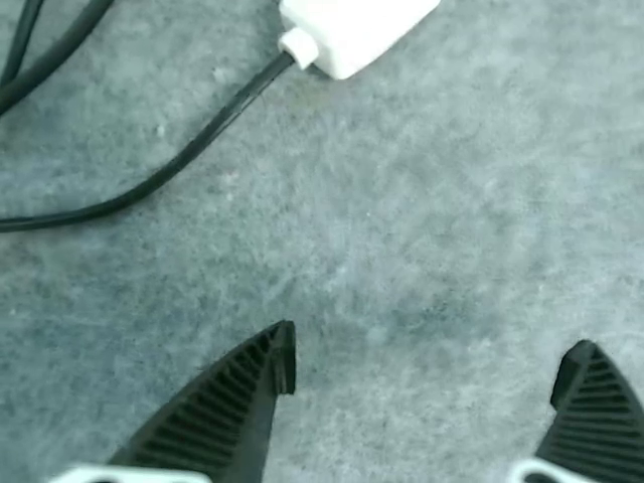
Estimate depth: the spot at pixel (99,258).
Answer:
13.9 centimetres
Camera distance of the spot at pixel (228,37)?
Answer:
15.0 centimetres
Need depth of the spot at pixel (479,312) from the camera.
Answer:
14.0 centimetres
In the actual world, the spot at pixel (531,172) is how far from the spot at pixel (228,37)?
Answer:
10.9 centimetres
